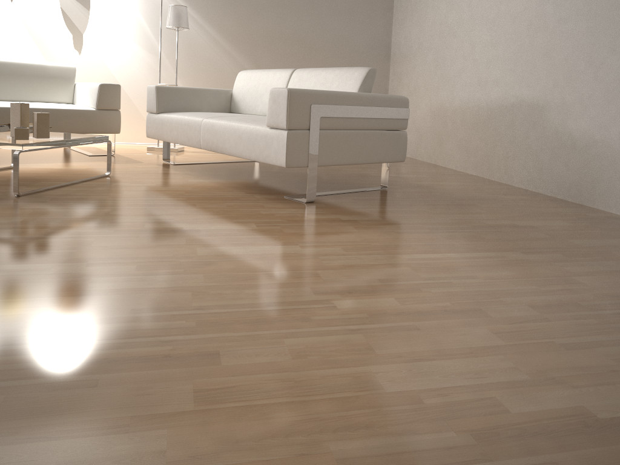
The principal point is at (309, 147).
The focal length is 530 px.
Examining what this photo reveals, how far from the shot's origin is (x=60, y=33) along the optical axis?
5.07 meters

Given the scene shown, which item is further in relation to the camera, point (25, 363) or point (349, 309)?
point (349, 309)

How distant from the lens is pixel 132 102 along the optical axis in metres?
5.29

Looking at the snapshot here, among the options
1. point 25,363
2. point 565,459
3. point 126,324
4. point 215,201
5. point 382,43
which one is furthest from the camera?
point 382,43

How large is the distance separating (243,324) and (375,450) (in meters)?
0.49

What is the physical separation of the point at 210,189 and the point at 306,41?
3.06 metres

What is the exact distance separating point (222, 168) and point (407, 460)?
3203 mm

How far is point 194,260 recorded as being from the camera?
169cm

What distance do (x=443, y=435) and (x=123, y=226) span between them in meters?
1.55

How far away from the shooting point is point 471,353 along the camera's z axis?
3.74 ft

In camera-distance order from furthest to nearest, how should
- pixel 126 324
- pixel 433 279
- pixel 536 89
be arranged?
pixel 536 89 > pixel 433 279 > pixel 126 324

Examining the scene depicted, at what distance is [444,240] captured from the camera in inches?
82.1

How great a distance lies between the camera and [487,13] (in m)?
4.06

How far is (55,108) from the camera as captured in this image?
3.89 meters

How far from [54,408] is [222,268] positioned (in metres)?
0.77

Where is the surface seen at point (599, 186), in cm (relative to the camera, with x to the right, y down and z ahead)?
(161, 21, 294)

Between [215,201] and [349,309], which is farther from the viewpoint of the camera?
[215,201]

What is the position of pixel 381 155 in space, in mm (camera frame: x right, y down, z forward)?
(408, 47, 3015)

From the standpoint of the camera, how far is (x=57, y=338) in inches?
43.9

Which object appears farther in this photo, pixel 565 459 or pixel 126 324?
pixel 126 324

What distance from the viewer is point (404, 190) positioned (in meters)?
3.26

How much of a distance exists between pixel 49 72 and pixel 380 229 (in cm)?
345

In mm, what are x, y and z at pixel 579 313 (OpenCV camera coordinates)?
(709, 436, 1396)
